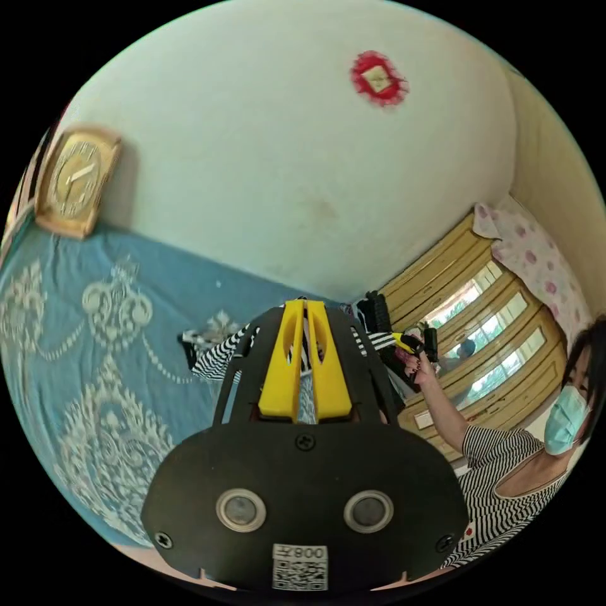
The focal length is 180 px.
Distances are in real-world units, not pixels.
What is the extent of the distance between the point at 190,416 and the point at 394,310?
1.506m

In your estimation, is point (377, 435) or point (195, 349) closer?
point (377, 435)

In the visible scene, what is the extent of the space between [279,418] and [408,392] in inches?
49.13

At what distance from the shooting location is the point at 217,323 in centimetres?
55.1

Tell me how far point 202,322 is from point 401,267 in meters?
1.518

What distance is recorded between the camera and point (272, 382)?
2.75 inches

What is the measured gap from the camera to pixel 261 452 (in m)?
0.043

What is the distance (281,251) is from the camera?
0.828m

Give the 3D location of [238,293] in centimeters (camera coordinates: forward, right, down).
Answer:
(70.3, -27.9, -6.2)

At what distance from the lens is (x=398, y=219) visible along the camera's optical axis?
91.3 centimetres

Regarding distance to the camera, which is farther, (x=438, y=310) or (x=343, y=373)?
(x=438, y=310)

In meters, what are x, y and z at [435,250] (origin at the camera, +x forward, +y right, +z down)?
(1.230, 1.109, -0.501)

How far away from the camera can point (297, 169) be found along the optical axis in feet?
1.726

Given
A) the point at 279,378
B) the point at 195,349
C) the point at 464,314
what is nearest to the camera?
the point at 279,378

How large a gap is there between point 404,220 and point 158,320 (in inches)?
51.45

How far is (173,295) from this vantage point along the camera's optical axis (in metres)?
0.471

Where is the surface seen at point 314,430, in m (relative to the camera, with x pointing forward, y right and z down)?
(0.050, 0.003, 0.040)

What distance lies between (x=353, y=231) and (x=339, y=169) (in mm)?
361

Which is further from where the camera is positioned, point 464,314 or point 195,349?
point 464,314

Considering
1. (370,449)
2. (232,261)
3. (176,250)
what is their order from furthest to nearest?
1. (232,261)
2. (176,250)
3. (370,449)

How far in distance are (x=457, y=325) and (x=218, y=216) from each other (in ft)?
5.416

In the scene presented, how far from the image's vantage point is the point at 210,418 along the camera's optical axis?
1.194ft

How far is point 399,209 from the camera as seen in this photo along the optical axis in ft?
2.763
